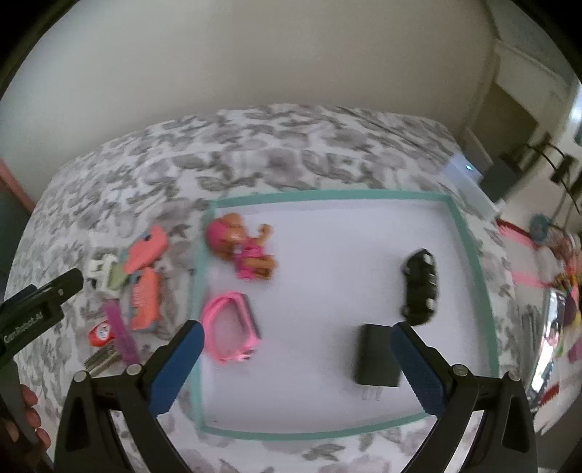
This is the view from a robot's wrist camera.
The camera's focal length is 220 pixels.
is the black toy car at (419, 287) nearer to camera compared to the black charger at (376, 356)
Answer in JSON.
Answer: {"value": false}
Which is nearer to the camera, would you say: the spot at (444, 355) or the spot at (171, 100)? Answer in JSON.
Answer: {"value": "spot at (444, 355)"}
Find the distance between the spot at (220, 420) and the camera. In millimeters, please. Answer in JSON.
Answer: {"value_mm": 160}
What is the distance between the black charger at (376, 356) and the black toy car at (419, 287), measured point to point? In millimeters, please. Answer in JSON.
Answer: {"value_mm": 76}
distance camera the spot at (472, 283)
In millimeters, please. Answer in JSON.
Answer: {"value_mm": 195}
